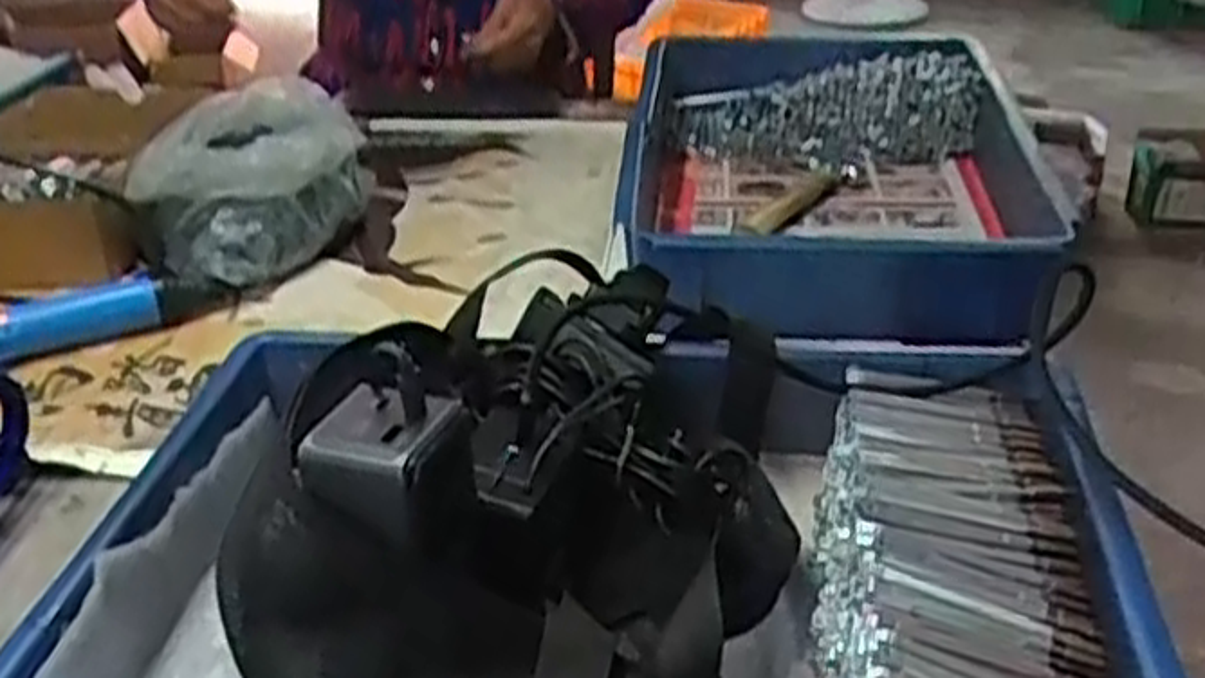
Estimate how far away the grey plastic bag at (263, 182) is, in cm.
93.3
